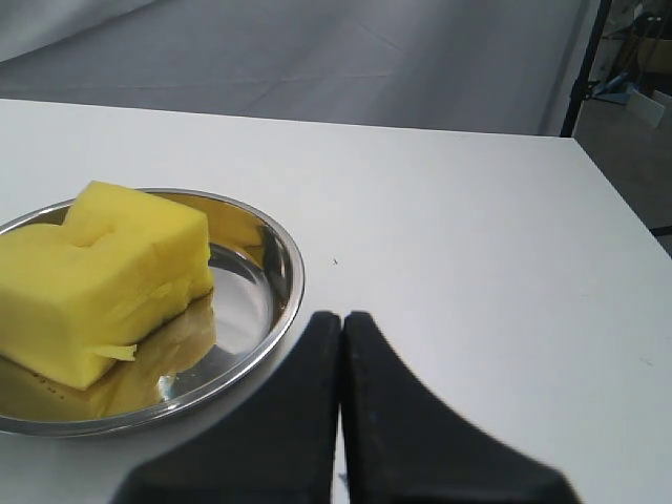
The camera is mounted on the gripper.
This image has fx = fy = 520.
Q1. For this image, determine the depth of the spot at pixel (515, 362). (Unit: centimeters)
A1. 34.4

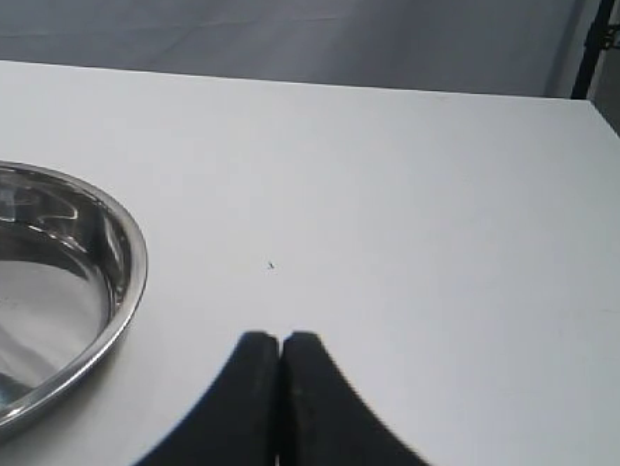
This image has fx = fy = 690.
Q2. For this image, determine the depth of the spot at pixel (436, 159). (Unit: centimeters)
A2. 56.9

